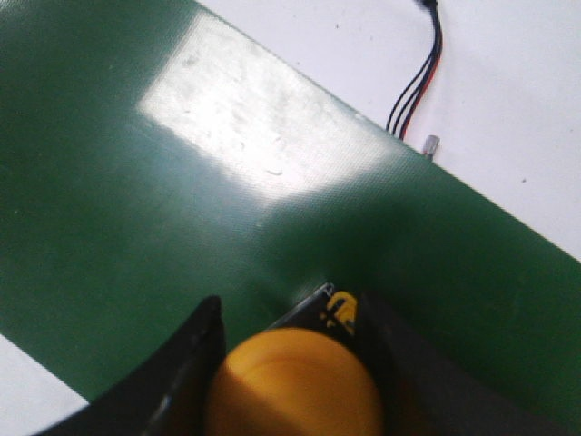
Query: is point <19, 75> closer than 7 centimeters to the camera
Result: No
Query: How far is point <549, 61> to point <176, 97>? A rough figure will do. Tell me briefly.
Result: About 19 centimeters apart.
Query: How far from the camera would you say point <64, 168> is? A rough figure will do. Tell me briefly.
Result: That's 17 centimeters.
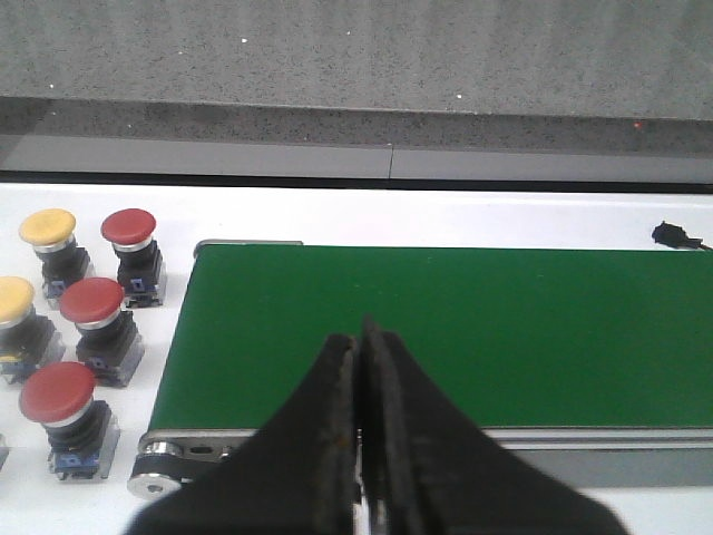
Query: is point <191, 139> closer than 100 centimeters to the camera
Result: Yes
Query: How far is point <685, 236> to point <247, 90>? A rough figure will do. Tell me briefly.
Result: About 45 centimeters apart.
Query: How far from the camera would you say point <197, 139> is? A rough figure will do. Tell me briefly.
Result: That's 54 centimeters.
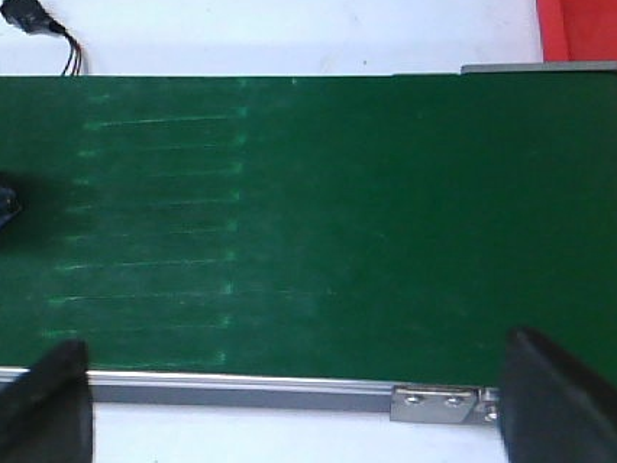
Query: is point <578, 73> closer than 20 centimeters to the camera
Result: No
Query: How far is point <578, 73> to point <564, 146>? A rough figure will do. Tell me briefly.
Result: About 4 centimeters apart.
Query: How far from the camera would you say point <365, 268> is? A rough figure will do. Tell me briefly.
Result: That's 31 centimeters.
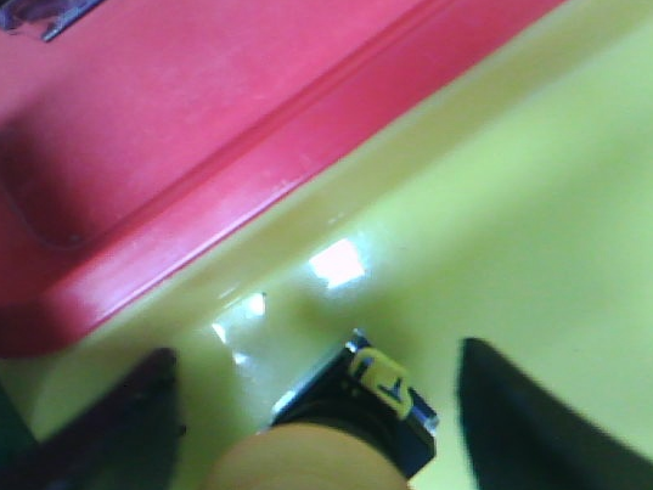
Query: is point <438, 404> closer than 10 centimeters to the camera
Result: No
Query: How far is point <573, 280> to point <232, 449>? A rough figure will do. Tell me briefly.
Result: About 10 centimeters apart.
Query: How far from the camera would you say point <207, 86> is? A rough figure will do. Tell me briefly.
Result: That's 16 centimeters.
